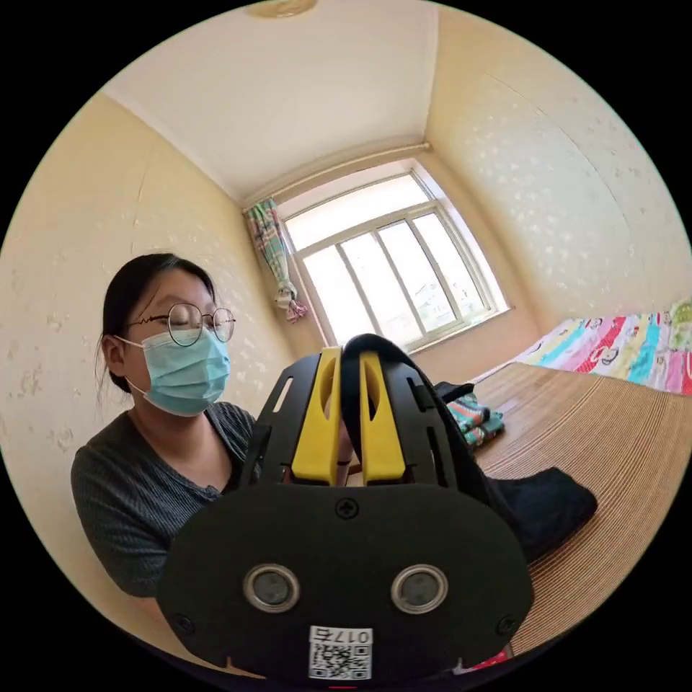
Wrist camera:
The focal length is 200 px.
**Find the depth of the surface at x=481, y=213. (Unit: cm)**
Approx. 157.5 centimetres.

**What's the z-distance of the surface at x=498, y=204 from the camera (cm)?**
Approx. 131.3 centimetres.

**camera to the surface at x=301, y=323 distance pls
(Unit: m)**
Approx. 1.962 metres.

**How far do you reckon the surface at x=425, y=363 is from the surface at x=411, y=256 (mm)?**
Approx. 1158 millimetres.

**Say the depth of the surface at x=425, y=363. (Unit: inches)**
Approx. 70.7 inches.

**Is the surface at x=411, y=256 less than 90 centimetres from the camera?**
Nope.

